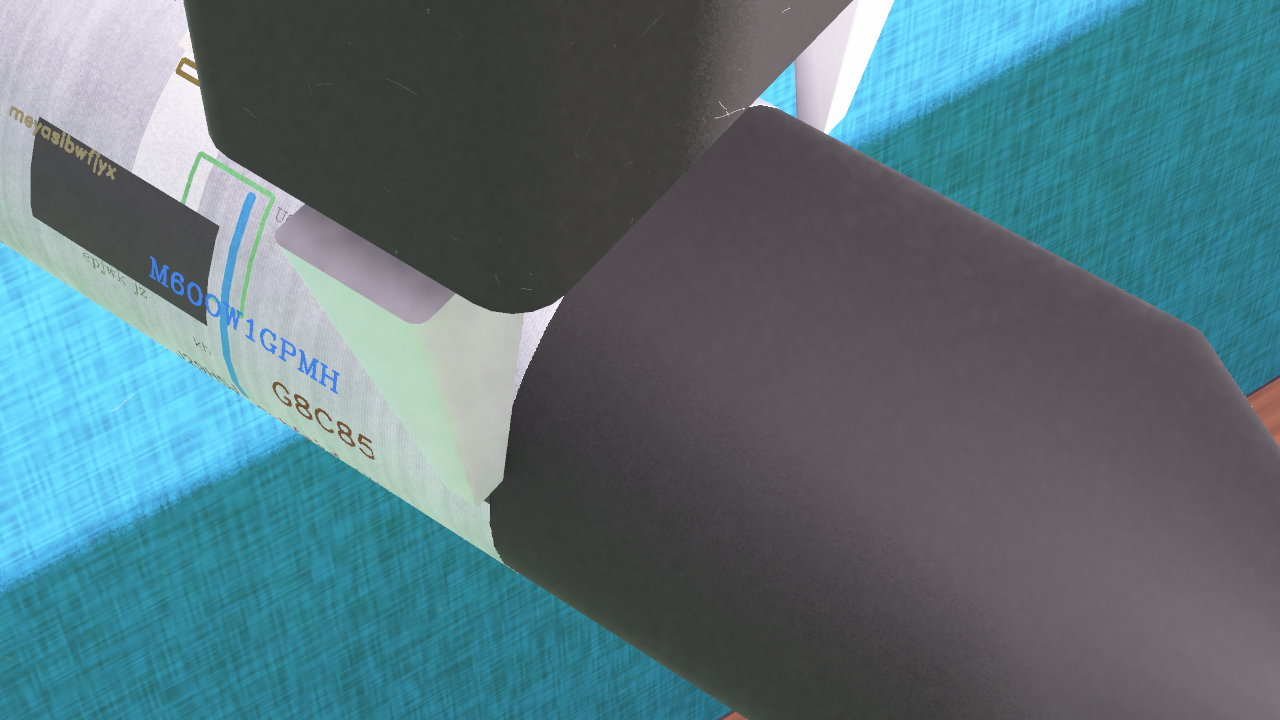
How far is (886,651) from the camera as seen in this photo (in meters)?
0.33

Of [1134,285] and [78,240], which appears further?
[1134,285]

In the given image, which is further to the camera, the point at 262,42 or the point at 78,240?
the point at 78,240

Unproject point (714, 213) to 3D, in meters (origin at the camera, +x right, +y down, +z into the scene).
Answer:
(0.011, -0.022, 0.347)

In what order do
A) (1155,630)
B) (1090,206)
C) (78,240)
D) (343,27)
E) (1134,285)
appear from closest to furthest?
(343,27)
(1155,630)
(78,240)
(1090,206)
(1134,285)

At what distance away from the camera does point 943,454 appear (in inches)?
12.80

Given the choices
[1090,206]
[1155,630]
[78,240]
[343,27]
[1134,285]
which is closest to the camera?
[343,27]

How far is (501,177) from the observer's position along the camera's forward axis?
0.26 metres

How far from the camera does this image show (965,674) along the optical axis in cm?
32.3

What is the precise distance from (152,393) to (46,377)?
1.98 inches

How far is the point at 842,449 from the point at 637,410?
0.104 feet

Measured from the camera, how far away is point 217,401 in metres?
0.92

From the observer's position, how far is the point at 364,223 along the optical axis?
0.28 meters

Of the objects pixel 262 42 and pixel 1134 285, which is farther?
pixel 1134 285

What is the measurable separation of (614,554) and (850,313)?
51 mm

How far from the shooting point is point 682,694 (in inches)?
51.79

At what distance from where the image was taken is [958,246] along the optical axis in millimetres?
348

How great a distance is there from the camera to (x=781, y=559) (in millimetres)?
333

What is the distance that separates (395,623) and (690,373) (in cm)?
77.5

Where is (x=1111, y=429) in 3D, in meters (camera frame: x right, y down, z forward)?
(0.066, 0.010, 0.325)

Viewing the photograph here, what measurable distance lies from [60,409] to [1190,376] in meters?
0.60

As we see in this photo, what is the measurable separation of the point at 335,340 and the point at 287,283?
0.01 meters

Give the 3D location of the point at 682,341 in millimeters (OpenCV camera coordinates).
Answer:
(6, -3, 339)
